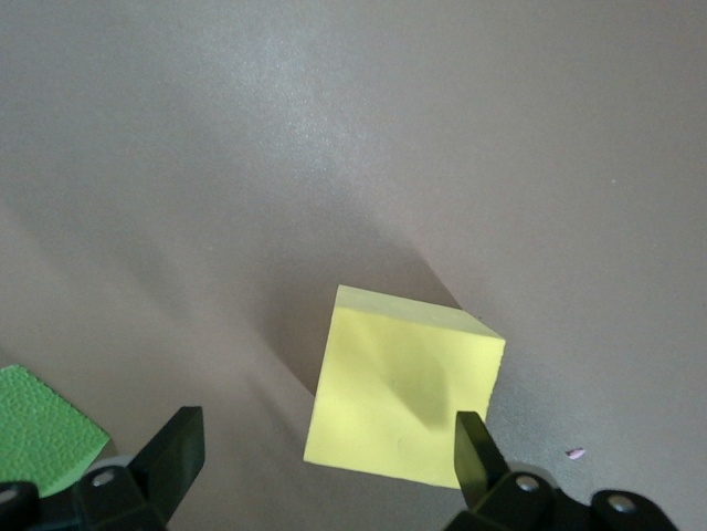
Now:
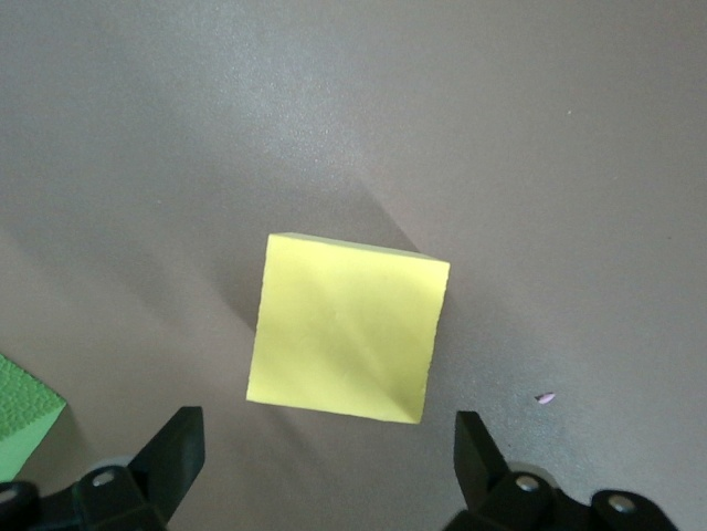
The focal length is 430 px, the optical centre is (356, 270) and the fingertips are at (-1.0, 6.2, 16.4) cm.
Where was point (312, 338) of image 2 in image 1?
[370, 404]
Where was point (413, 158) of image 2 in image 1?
[460, 218]
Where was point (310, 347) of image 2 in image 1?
[369, 413]
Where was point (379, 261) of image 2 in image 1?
[439, 335]
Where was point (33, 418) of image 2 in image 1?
[82, 456]
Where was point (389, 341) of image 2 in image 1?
[445, 411]
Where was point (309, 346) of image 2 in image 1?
[368, 412]
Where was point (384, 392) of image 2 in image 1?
[437, 459]
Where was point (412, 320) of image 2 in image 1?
[468, 391]
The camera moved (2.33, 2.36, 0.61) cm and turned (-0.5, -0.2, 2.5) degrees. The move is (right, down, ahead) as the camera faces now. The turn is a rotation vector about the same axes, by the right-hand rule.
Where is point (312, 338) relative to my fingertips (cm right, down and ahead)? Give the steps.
Same point in image 1: (370, 404)
Lens distortion: small
Without the rotation = (370, 404) rotated by (0.5, 0.2, -2.5) degrees = (377, 399)
Shift in x = 377 - 312 = 65 px
Pixels from centre = 377 - 356 = 21 px
Depth = (focal length × move right - pixels from centre × move ahead) / shift = (430 × 2.33 - 21 × 0.61) / 65 = (1001.9 - 12.81) / 65 = 989.09 / 65 = 15.2 cm
Right of the camera = (x - centre x) × depth / focal length = (312 - 356) × 15.2 / 430 = -1.6 cm
Down from the camera = (y - centre y) × depth / focal length = (338 - 270) × 15.2 / 430 = 2.4 cm
From the fingertips = (right, down, depth) - fingertips = (-1.6, 2.4, 15.2) - (-1.0, 6.2, 16.4) = (-0.6, -3.8, -1.2) cm
Between the fingers? no
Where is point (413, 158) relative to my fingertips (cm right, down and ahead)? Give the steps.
Same point in image 1: (460, 218)
Lens distortion: small
Without the rotation = (460, 218) rotated by (0.5, 0.2, -2.5) degrees = (459, 210)
Shift in y = 210 - 158 = 52 px
Pixels from centre = 210 - 270 = -60 px
Depth = (focal length × move down - pixels from centre × move ahead) / shift = (430 × 2.36 - (-60) × 0.61) / 52 = (1014.8 - (-36.6)) / 52 = 1051.4 / 52 = 20.2 cm
Right of the camera = (x - centre x) × depth / focal length = (413 - 356) × 20.2 / 430 = 2.7 cm
Down from the camera = (y - centre y) × depth / focal length = (158 - 270) × 20.2 / 430 = -5.3 cm
From the fingertips = (right, down, depth) - fingertips = (2.7, -5.3, 20.2) - (-1.0, 6.2, 16.4) = (3.7, -11.5, 3.8) cm
Between the fingers? no
